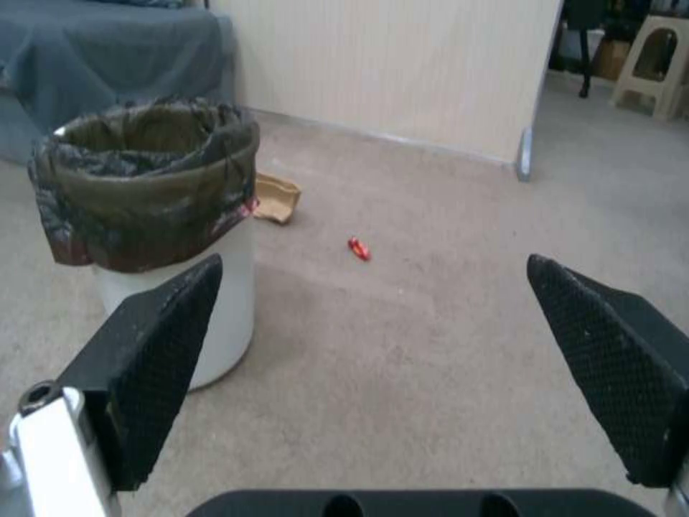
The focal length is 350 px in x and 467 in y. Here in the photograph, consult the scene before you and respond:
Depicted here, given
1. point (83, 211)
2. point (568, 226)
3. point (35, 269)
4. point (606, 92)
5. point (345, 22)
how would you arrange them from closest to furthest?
1. point (83, 211)
2. point (35, 269)
3. point (568, 226)
4. point (345, 22)
5. point (606, 92)

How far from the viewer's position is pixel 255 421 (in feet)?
1.557

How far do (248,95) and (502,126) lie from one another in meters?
1.081

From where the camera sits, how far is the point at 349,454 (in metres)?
0.452

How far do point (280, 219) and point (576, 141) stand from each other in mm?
1562

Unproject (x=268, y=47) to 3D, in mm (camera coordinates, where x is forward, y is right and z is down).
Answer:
(1489, -323, -672)

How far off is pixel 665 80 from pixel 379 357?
279.9cm

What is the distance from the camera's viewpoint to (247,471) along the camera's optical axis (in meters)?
0.425

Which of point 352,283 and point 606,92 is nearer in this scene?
point 352,283

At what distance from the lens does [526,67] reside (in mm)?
1242

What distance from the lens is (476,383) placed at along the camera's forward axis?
1.817ft

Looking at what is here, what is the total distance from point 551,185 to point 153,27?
4.394ft

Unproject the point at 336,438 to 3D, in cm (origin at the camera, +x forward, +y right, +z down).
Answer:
(46.6, -1.0, 17.7)

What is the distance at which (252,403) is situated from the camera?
0.493 m

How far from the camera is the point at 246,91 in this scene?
159.8cm

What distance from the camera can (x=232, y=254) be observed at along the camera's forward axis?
44.0cm

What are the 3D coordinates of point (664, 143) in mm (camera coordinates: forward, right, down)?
(1837, 1676, -456)

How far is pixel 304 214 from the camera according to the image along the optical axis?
91.6cm

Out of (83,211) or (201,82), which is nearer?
(83,211)

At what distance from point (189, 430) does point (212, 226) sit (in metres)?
0.220

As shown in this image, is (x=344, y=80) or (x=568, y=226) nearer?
(x=568, y=226)

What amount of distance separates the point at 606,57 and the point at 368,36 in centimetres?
322.6

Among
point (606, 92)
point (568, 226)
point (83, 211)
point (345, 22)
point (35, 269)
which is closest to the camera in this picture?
point (83, 211)
